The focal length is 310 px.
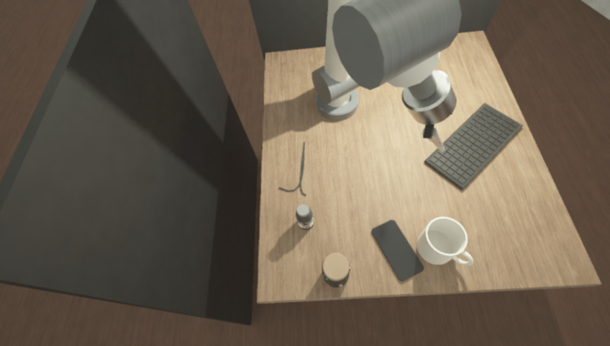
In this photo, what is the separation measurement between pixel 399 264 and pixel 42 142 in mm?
760

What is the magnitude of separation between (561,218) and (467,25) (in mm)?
739

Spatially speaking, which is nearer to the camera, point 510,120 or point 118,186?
point 118,186

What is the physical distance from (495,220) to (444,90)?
1.678ft

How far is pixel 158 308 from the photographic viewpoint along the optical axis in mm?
728

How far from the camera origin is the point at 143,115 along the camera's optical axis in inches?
28.60

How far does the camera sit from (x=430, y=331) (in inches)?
56.46

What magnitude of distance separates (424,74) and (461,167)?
1.826ft

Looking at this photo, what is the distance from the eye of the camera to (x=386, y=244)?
0.816 metres

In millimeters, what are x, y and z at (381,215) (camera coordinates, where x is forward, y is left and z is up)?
(863, -212, -118)

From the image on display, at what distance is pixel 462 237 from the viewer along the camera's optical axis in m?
0.740

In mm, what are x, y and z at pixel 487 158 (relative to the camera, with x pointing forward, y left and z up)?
(899, -526, 40)

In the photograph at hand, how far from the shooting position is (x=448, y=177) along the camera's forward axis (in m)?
0.884

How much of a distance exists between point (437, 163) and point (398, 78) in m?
0.544

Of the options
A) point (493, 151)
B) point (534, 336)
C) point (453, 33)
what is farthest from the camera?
point (534, 336)

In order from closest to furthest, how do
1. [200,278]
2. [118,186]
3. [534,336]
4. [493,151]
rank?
[118,186] → [493,151] → [200,278] → [534,336]

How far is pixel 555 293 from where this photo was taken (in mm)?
1461

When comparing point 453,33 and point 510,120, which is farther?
point 510,120

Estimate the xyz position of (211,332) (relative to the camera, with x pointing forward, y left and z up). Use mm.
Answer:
(1515, 453, -775)

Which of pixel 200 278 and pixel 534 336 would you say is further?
pixel 534 336

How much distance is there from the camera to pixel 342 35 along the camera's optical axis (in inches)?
15.98

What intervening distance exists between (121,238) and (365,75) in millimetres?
552

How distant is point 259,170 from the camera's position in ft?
6.304
